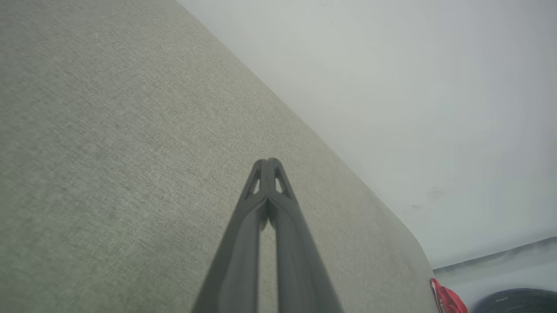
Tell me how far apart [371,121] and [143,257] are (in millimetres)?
674

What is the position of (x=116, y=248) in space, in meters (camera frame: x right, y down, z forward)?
(-0.107, 0.066, 0.135)

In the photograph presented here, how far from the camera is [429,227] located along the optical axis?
0.892 m

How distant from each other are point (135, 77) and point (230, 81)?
144mm

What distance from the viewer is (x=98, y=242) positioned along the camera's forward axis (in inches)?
5.13

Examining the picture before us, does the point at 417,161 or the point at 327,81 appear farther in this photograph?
the point at 417,161

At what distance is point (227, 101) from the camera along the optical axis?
292 mm

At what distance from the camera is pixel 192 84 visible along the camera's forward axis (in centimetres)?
25.9

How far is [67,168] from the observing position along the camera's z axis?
0.135 m

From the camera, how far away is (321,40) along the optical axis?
563mm

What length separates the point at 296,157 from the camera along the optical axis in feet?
1.115

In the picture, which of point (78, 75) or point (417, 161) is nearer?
point (78, 75)

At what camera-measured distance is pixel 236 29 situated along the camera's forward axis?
0.582 metres

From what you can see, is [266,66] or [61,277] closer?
[61,277]

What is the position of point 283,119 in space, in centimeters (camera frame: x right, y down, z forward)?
(0.9, -5.5, 38.2)

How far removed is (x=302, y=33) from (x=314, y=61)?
0.081 metres

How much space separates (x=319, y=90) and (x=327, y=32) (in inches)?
6.18

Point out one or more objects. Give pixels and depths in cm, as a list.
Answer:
- red scrap (448, 300): 45.2 cm
